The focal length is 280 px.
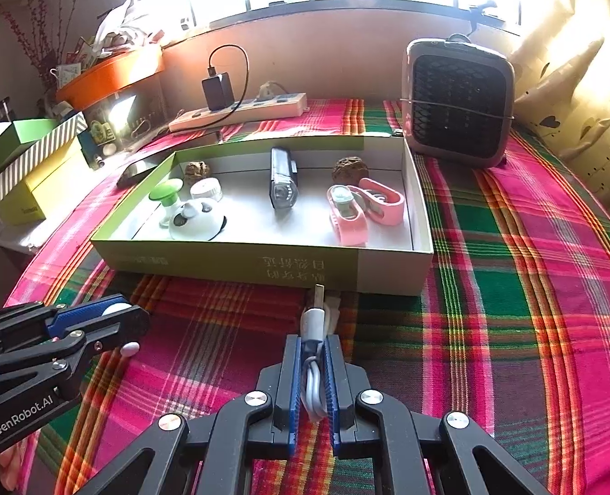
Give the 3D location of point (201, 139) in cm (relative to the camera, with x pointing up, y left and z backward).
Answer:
(16.1, 15.1, -37.0)

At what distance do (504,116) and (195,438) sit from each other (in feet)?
1.042

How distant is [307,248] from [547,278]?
0.173 metres

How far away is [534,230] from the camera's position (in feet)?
0.590

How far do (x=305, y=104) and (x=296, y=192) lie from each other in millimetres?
305

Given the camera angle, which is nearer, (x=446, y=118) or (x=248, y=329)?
(x=248, y=329)

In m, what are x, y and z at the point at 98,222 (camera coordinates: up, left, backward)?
(0.037, 0.252, -0.273)

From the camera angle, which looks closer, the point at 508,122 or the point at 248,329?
the point at 248,329

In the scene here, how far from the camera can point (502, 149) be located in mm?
220

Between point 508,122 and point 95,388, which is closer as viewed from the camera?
point 95,388

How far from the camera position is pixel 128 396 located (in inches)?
4.74

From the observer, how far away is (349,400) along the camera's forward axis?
0.242ft

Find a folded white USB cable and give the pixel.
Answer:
(314,355)

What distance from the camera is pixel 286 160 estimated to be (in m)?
0.230

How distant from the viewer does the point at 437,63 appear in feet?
0.658

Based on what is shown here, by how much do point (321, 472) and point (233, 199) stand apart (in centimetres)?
21.9

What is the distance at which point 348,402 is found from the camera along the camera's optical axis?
0.073m

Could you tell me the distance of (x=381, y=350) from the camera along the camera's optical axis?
130mm
